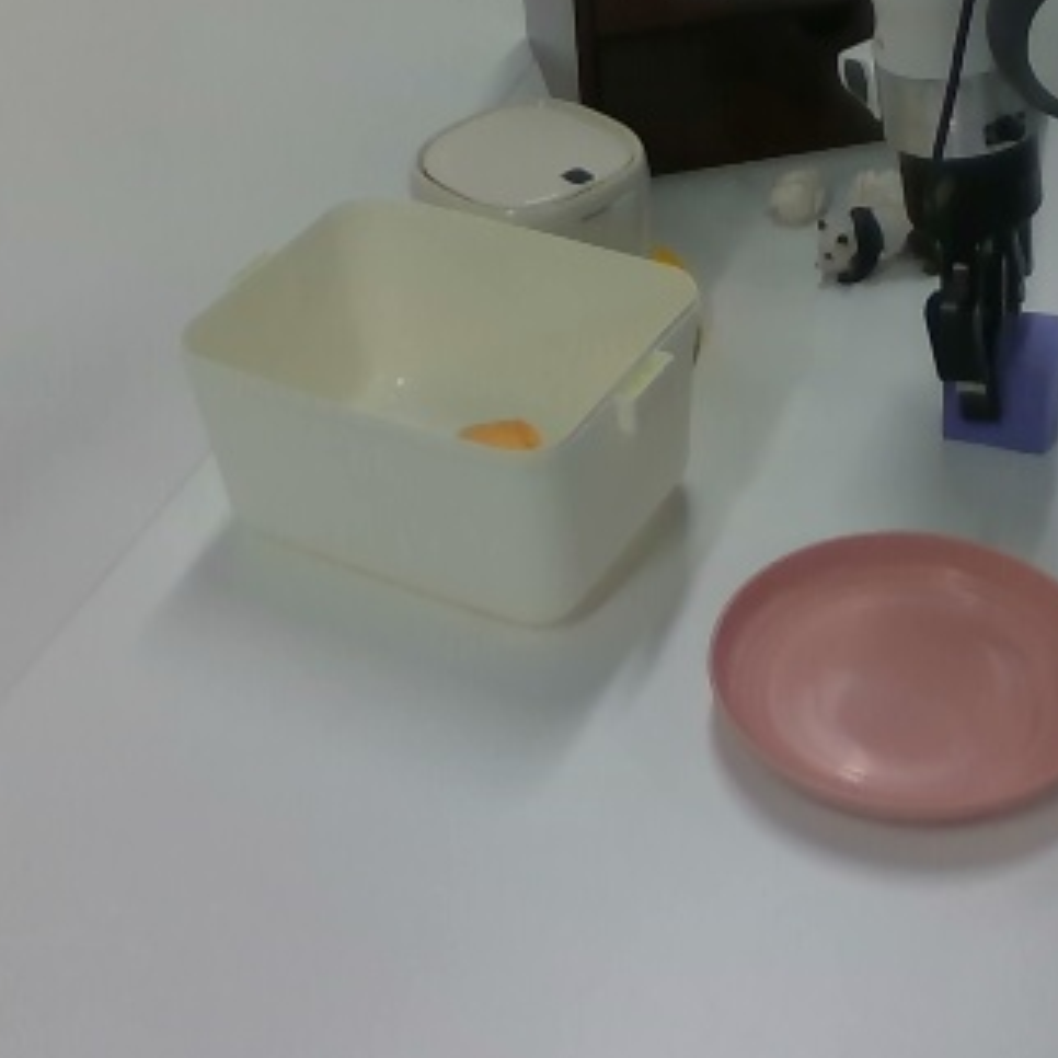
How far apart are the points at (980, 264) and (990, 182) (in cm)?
5.1
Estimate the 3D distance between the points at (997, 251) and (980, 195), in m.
0.06
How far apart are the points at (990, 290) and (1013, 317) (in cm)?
7.7
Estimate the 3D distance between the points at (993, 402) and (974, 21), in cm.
23.8
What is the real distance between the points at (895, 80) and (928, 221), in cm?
8.8
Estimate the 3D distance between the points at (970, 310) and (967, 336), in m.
0.02
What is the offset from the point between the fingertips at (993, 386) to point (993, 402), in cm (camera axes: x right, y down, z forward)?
-0.8, 1.0, -3.7
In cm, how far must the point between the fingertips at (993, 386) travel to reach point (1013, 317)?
4.2
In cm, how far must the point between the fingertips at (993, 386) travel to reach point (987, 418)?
4.2
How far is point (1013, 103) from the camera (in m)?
1.02
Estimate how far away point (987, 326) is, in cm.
110.7
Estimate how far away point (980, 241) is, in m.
1.07
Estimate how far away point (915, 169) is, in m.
1.07
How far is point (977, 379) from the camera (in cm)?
109.7
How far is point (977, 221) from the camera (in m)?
1.06
